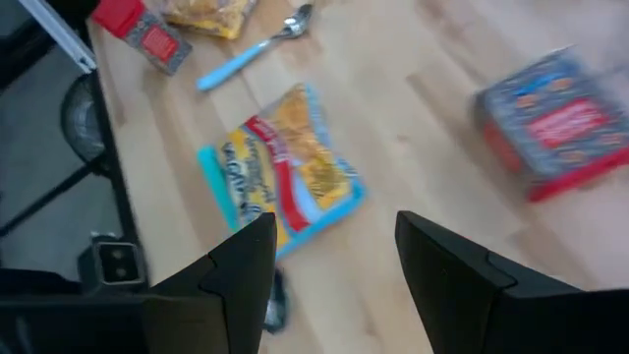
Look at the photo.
With left and right reversed by mistake, which of the red lid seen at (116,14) or the beef ramen packet seen at (276,171) would be picked as 'the one on the right'?
Options: the red lid | the beef ramen packet
the red lid
If you swept your gaze across the photo from one side edge to the other, which edge, right or left, should you start from to reach the red lid as late as possible?
Options: left | right
right
Turn the image upside down: which of the red lid or the beef ramen packet seen at (276,171) would now appear higher?
Options: the red lid | the beef ramen packet
the beef ramen packet
